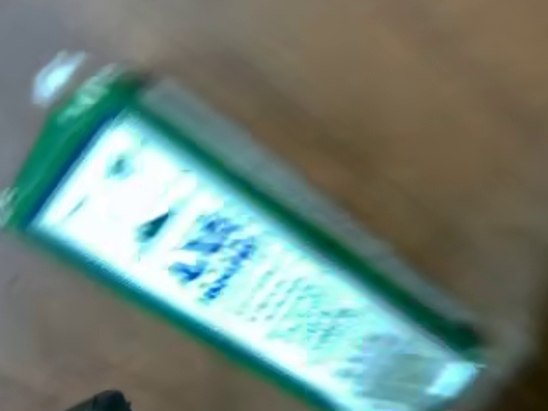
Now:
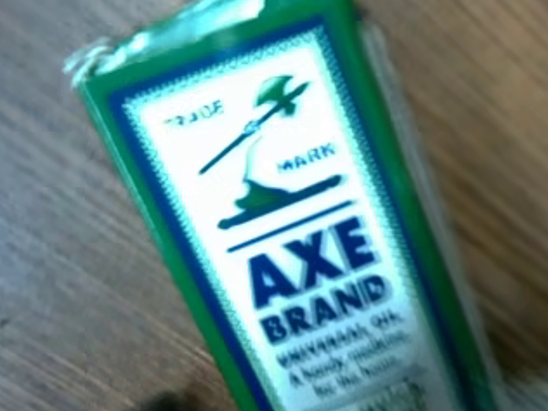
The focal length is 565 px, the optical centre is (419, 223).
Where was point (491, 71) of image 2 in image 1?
[374, 85]
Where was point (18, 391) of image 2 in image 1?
[22, 328]
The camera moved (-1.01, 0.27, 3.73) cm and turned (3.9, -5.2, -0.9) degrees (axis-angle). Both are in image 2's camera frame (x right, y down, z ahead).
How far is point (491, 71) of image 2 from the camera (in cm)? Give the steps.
Same point in image 1: (374, 85)
Lens distortion: small
With the camera's turn undone = (374, 85) rotated by (-3.9, 5.2, 0.9) degrees = (427, 125)
Shift in x = 427 - 491 = -64 px
Pixels from centre = 427 - 419 = 8 px
Depth = (focal length * move right - pixels from centre * move ahead) / shift = (565 * (-1.01) - 8 * 3.73) / (-64) = (-570.65 - 29.84) / (-64) = -600.49 / (-64) = 9.4 cm
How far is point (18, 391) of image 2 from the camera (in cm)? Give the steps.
Same point in image 1: (22, 328)
Lens distortion: too large to triangulate
Depth by eye ~ 9.6 cm
